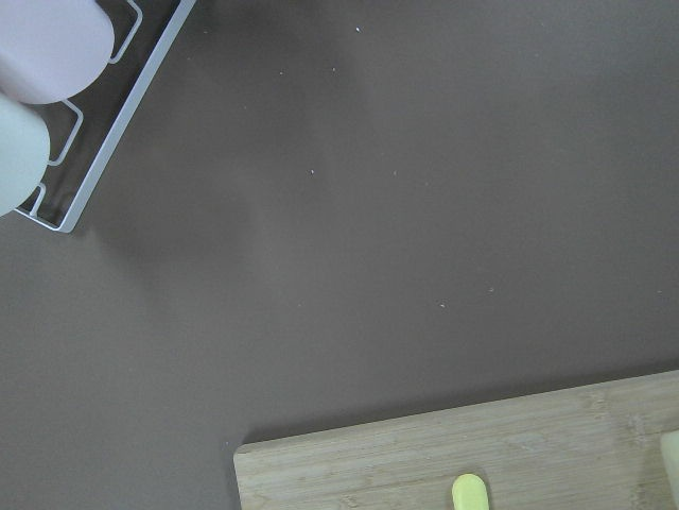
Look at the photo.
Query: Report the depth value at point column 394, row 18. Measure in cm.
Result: 36.1 centimetres
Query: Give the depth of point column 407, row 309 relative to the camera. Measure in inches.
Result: 13.6 inches
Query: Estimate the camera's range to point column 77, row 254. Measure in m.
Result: 0.362 metres
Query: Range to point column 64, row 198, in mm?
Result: 358 millimetres
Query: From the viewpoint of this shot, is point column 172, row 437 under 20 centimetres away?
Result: no
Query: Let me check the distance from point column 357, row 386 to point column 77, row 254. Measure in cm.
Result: 22.5 centimetres
